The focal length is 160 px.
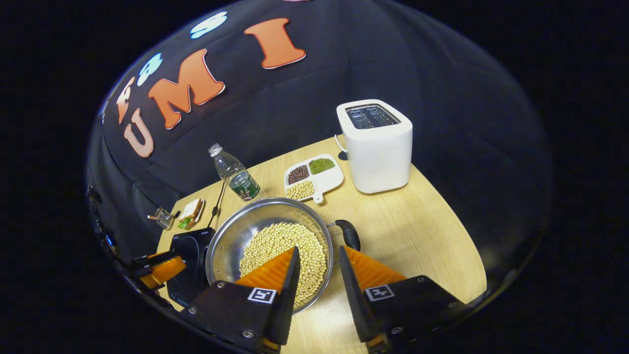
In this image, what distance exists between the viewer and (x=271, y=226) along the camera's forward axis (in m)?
0.310

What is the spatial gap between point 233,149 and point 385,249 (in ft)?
2.221

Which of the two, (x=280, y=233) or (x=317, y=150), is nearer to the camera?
(x=280, y=233)

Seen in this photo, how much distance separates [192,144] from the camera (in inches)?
22.07

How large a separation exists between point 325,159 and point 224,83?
514 millimetres

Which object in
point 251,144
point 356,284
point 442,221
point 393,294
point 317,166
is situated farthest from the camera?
point 251,144

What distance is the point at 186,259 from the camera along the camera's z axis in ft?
0.940

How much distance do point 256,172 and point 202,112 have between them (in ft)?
1.269

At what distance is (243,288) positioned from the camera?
6.7 centimetres

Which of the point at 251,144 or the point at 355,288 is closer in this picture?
the point at 355,288

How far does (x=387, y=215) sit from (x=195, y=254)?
430 millimetres

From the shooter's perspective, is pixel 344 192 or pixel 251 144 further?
pixel 251 144

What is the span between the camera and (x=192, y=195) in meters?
0.686

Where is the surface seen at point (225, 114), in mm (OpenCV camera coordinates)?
(-337, -348, 512)

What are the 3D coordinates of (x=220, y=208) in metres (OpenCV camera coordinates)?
(-0.314, 0.063, 0.500)

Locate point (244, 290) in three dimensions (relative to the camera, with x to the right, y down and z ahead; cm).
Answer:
(-3.5, 5.9, 6.5)

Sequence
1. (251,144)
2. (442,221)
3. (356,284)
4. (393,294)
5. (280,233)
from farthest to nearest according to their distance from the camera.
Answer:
1. (251,144)
2. (280,233)
3. (442,221)
4. (356,284)
5. (393,294)

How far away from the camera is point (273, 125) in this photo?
59.0 centimetres

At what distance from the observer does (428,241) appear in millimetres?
182

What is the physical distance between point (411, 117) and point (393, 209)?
641 mm

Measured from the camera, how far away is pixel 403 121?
20.5 cm

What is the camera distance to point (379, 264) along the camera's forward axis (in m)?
0.098

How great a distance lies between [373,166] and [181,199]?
96.6cm
